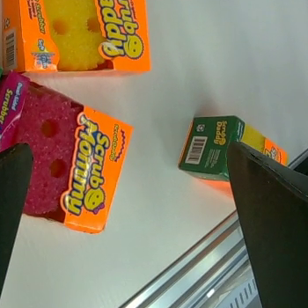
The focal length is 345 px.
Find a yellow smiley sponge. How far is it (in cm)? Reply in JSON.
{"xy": [73, 15], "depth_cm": 31.0}
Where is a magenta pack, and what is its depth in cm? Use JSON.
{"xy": [56, 164], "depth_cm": 29.2}
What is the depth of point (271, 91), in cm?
54.8
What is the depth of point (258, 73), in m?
0.530
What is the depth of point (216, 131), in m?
0.404
